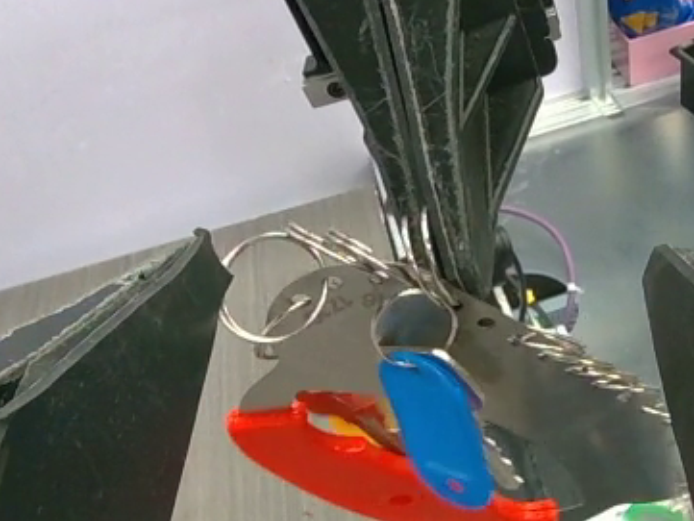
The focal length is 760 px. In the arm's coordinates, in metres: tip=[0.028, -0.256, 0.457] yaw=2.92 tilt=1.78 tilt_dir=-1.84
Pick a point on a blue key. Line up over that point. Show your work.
Blue key: at (433, 402)
Where the gripper would land: (449, 310)
Gap right in the picture ≈ -0.007 m
Gap up in the picture ≈ -0.010 m
Picture right, in the arm's axes = (cos(yaw), sin(yaw)) = (cos(2.92), sin(2.92)) = (-0.976, 0.220)
Picture up, in the arm's axes = (-sin(yaw), cos(yaw)) = (-0.220, -0.976)
Move = gap right × picture right + gap up × picture up = -0.007 × (-0.976, 0.220) + (-0.010) × (-0.220, -0.976) = (0.009, 0.008) m
New position = tip + move = (0.028, -0.256) + (0.009, 0.008) = (0.037, -0.248) m
Length of the move = √(0.009² + 0.008²) = 0.012 m
Already lined up (within 0.02 m)? 0.012 < 0.02, so yes
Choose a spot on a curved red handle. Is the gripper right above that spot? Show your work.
Curved red handle: at (347, 473)
Where the gripper would land: (449, 310)
Gap right in the picture ≈ -0.037 m
Gap up in the picture ≈ -0.003 m
Picture right, in the arm's axes = (cos(yaw), sin(yaw)) = (cos(2.92), sin(2.92)) = (-0.976, 0.220)
Picture up, in the arm's axes = (-sin(yaw), cos(yaw)) = (-0.220, -0.976)
Move = gap right × picture right + gap up × picture up = -0.037 × (-0.976, 0.220) + (-0.003) × (-0.220, -0.976) = (0.037, -0.005) m
New position = tip + move = (0.028, -0.256) + (0.037, -0.005) = (0.065, -0.261) m
Length of the move = √(0.037² + (-0.005)²) = 0.037 m
Lined up (within 0.02 m)? 0.037 ≥ 0.02, so no
